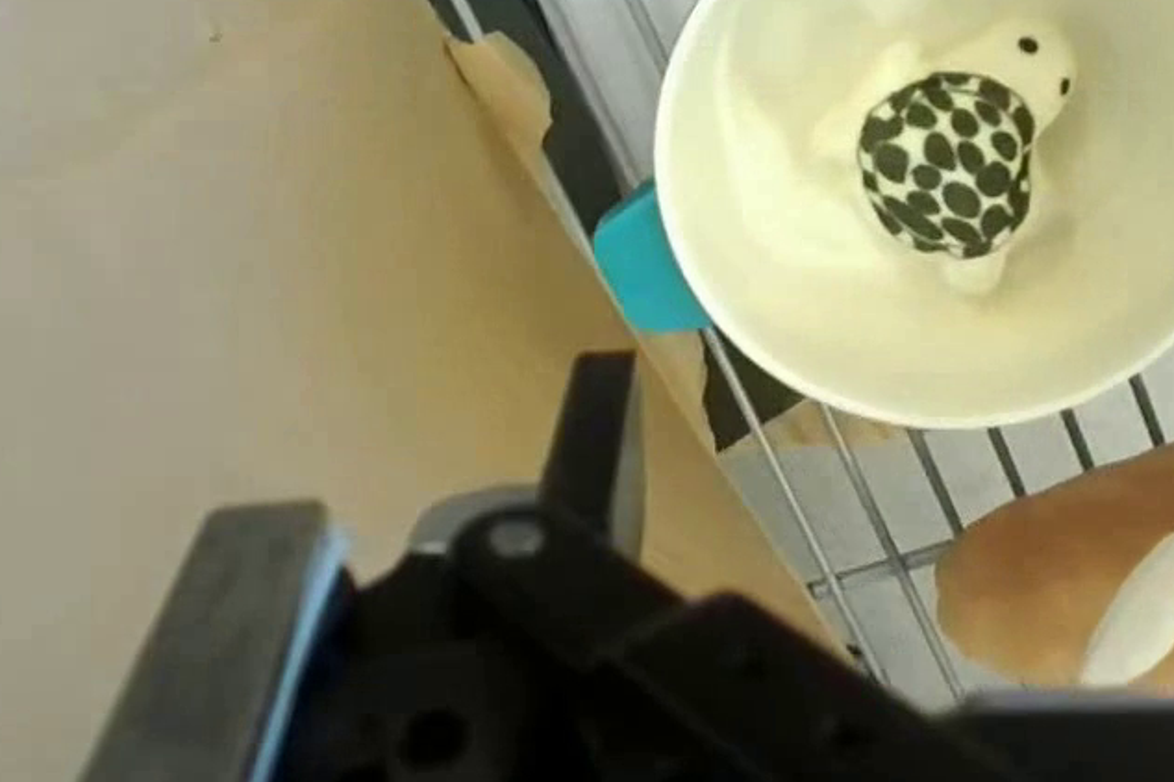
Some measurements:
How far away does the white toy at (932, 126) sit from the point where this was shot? 323 mm
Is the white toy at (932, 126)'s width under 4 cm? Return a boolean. false
